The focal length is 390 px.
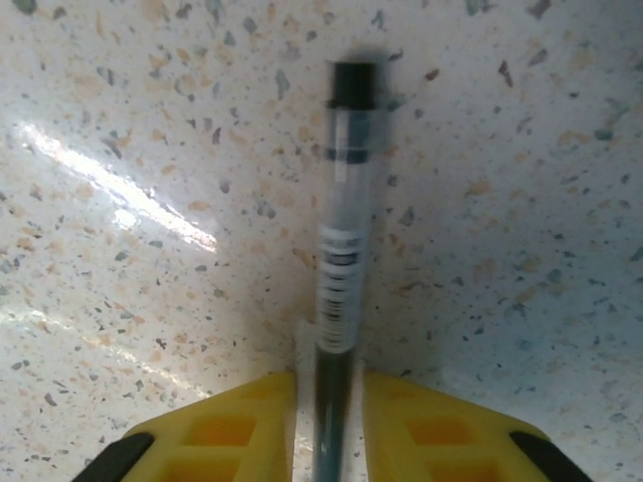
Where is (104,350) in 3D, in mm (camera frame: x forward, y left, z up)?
(89, 50, -24)

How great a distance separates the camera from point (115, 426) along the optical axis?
0.099 meters

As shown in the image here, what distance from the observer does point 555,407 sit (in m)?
0.092

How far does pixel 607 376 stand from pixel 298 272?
0.074 m

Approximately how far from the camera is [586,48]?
0.062 metres

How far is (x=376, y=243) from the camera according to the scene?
3.02 inches

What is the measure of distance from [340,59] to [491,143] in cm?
3.0

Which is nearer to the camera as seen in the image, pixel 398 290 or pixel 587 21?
pixel 587 21

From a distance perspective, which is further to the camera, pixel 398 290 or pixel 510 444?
pixel 398 290

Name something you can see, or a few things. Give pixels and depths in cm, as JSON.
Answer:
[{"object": "pen", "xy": [343, 252], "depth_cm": 7.7}]

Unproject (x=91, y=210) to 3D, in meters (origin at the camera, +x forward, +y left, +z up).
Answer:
(0.075, 0.045, 0.007)

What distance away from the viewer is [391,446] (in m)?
0.061

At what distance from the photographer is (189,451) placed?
0.197 ft

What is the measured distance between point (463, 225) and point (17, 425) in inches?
4.67

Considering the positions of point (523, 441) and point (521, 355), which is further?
point (521, 355)

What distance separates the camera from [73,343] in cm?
8.9

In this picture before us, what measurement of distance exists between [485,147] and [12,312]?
10.3cm

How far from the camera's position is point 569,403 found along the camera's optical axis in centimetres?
9.2
